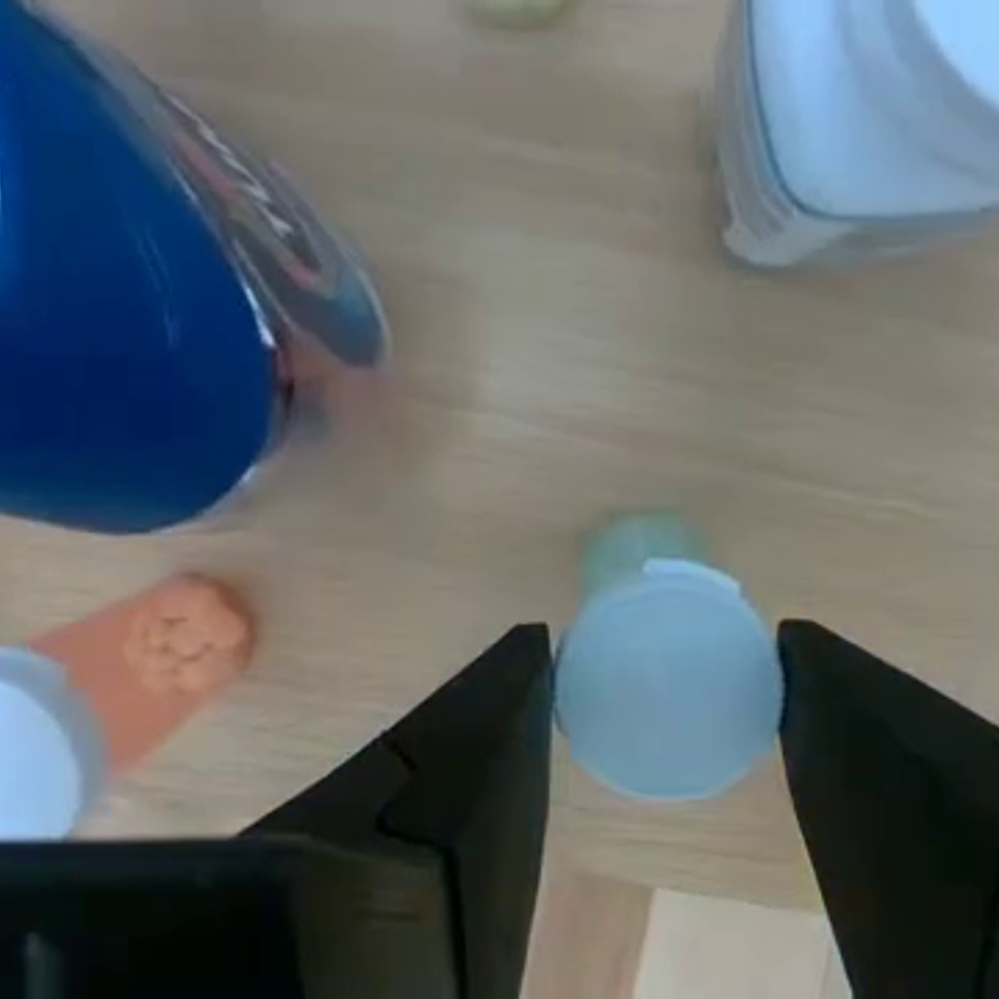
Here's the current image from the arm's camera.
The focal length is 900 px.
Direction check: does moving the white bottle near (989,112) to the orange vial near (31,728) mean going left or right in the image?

Left

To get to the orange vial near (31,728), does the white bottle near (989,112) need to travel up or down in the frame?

Down

